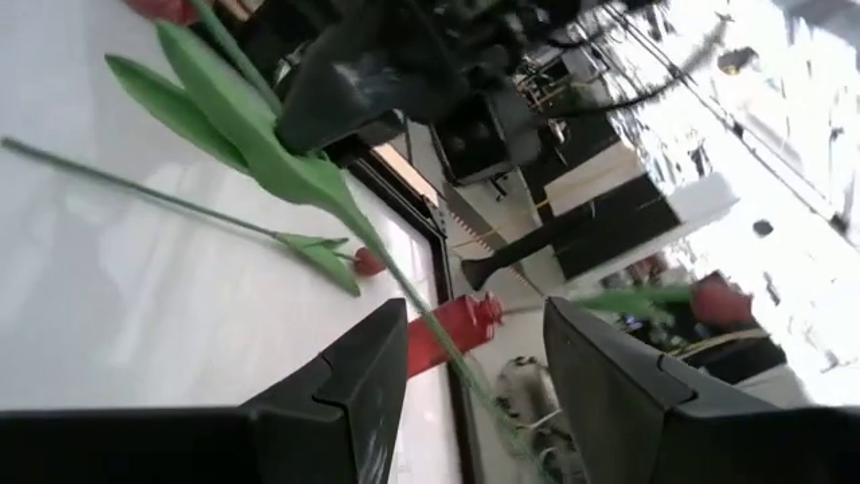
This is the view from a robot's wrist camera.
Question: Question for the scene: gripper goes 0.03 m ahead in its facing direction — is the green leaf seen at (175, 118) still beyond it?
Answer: yes

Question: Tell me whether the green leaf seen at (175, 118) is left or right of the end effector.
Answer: left

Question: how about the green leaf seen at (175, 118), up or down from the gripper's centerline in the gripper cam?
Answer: up

